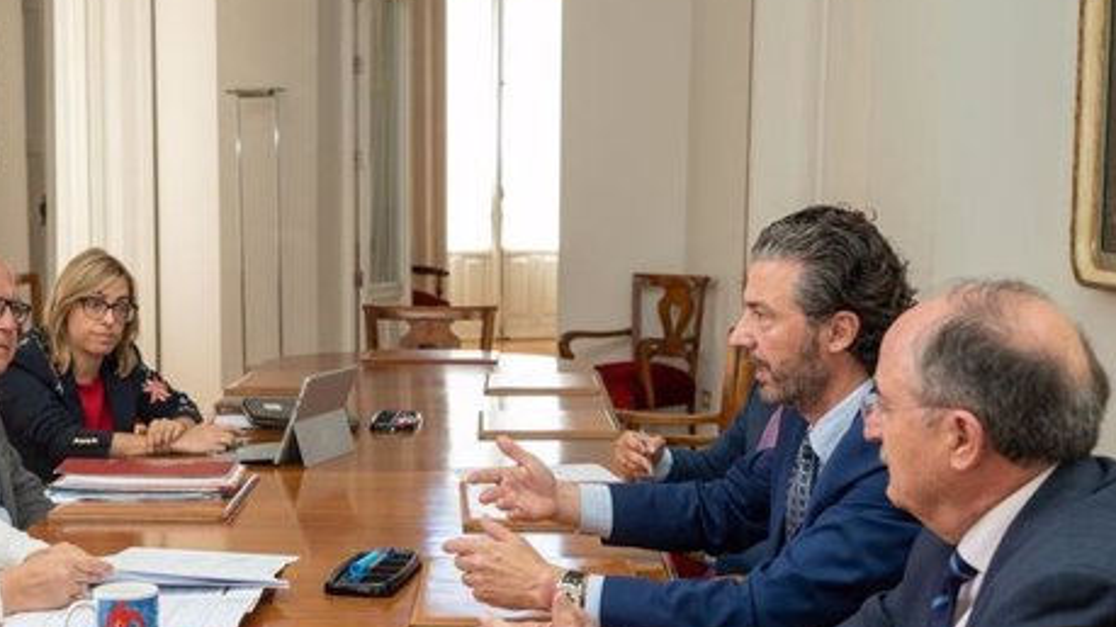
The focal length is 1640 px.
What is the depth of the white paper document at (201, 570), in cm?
262.5
